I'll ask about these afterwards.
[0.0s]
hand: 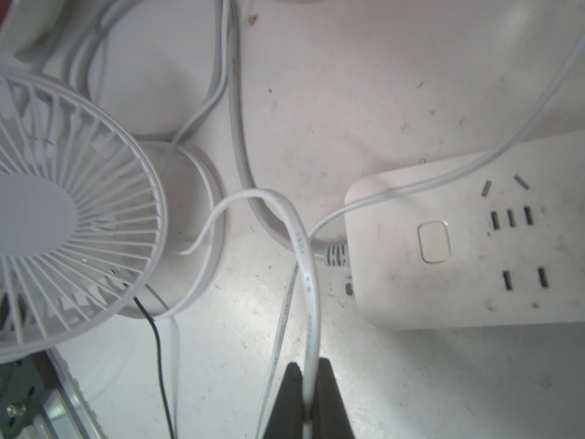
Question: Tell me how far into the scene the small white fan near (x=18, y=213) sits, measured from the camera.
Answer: Approx. 11.5 centimeters.

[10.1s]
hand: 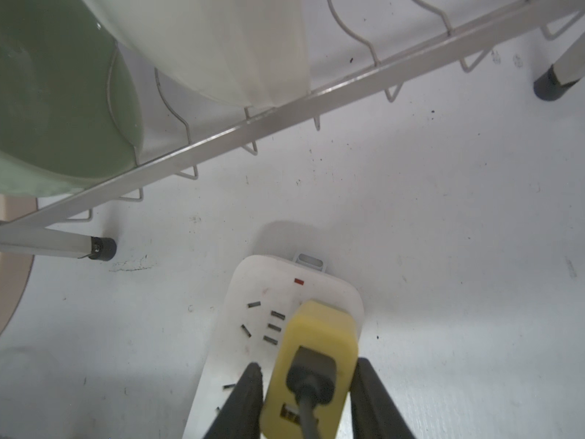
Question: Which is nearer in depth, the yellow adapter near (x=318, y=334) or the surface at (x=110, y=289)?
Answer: The yellow adapter near (x=318, y=334).

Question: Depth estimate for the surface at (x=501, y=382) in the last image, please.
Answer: Approx. 13.7 centimeters.

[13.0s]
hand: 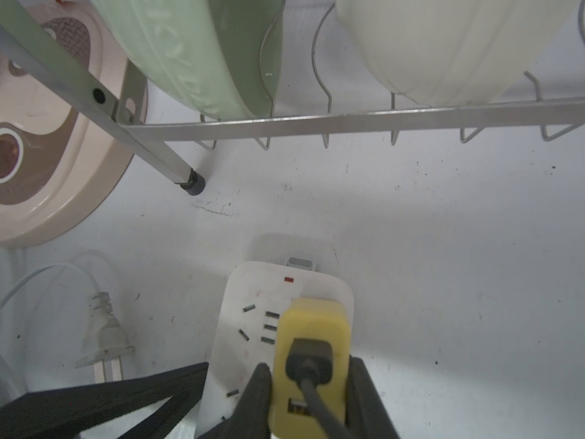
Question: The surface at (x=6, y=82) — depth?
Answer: Approx. 20.1 centimeters.

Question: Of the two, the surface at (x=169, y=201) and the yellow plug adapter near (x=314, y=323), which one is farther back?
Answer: The surface at (x=169, y=201).

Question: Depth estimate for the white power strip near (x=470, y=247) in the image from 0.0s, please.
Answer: Approx. 11.4 centimeters.

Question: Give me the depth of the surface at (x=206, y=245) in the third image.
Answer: Approx. 17.2 centimeters.

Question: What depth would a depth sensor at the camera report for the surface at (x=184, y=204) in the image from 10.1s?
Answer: Approx. 16.9 centimeters.

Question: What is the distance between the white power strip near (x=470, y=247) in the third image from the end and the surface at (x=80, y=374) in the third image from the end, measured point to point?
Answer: Approx. 29.0 centimeters.

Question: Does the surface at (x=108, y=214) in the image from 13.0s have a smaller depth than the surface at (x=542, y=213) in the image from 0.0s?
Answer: No.

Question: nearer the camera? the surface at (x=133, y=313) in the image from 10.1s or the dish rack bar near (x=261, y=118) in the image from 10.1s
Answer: The dish rack bar near (x=261, y=118) in the image from 10.1s.

